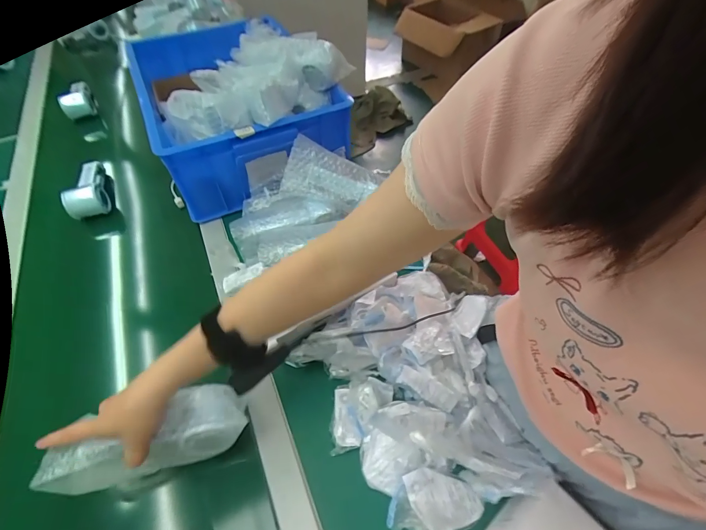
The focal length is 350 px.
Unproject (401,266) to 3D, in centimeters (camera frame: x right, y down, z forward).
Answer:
(4.4, 0.1, 31.6)

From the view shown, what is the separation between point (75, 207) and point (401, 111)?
205.8cm

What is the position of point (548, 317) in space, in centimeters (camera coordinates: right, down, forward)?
(12.3, 3.3, 22.2)

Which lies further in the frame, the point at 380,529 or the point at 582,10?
the point at 380,529

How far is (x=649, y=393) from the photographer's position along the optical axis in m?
0.18

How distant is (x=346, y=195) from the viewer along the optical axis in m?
0.61

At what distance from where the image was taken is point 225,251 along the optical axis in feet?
1.84

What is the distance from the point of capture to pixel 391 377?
0.43m

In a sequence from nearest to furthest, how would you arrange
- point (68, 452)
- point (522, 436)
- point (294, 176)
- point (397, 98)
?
point (68, 452) → point (522, 436) → point (294, 176) → point (397, 98)

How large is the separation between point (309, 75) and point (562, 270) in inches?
23.16

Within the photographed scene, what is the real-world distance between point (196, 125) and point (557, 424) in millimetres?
656

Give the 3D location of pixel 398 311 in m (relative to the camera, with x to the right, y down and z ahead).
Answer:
(0.063, 0.065, 0.496)

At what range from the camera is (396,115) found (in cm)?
226.6

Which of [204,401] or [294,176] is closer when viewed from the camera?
[204,401]

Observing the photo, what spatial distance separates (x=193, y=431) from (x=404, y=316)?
0.29 m

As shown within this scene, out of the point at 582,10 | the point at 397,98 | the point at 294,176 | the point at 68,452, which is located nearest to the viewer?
the point at 582,10

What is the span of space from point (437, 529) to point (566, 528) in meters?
0.12

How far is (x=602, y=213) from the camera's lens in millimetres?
141

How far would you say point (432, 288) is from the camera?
21.54 inches

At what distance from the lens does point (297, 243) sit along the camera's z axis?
21.77 inches

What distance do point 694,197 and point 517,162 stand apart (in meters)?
0.07

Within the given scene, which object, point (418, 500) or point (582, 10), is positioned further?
point (418, 500)

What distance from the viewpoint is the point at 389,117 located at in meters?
2.23
